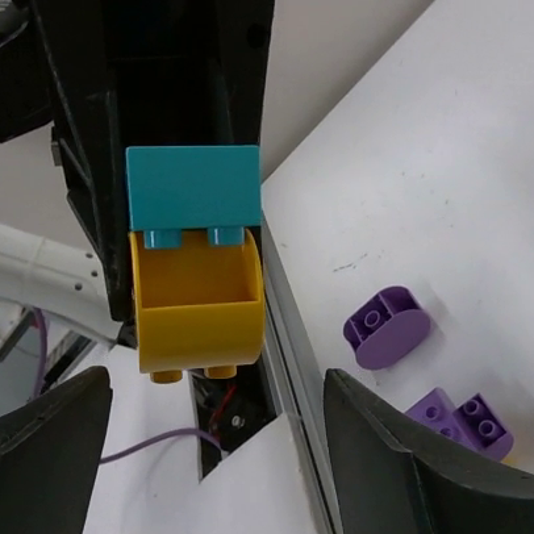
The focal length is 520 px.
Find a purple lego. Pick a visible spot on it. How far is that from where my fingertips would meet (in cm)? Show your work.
Where the fingertips would meet: at (214, 378), depth ~ 14.9 cm
Purple lego: at (388, 328), depth ~ 37.7 cm
Forward = object depth - fingertip depth = 37.7 - 14.9 = 22.8 cm
Right of the fingertips ~ 11.8 cm
Down from the fingertips ~ -0.7 cm
Total distance = sqrt(forward**2 + right**2 + down**2) = sqrt(22.8**2 + 11.8**2 + (-0.7)**2) = 25.7 cm
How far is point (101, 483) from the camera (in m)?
0.683
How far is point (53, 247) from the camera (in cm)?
46.0
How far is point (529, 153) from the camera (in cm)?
39.8
